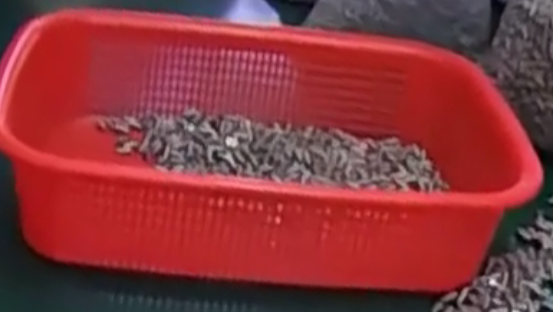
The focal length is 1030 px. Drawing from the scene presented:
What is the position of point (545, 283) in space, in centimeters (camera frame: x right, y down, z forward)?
(14.6, 7.0, 56.7)

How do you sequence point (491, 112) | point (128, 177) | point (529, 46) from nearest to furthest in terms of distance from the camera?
point (128, 177) → point (491, 112) → point (529, 46)

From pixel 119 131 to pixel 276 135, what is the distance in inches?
3.88

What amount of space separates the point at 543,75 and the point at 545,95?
0.014 metres

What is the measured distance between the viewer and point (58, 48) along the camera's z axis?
0.616 m

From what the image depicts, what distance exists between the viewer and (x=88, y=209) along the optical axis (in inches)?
19.35

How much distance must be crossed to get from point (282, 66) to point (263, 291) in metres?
0.180

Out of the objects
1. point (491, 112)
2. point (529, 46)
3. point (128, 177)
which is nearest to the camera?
point (128, 177)

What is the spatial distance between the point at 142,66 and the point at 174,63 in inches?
0.82

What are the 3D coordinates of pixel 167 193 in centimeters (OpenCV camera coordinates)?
(-5.2, 1.8, 49.2)

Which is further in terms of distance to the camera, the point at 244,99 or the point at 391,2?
the point at 391,2

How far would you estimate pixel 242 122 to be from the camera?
0.652m

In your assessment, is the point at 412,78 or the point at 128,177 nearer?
the point at 128,177

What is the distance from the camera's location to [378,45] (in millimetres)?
657

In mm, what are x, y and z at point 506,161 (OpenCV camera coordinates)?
(132, 3, 598)

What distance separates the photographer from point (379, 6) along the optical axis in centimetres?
77.5

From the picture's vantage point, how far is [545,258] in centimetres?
59.4

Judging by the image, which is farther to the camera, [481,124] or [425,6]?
[425,6]

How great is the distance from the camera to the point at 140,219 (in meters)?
0.503

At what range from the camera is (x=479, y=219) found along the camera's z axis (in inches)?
20.48

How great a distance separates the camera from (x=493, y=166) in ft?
1.998

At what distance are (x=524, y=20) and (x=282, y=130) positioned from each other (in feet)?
0.573

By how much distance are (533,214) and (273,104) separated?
178mm
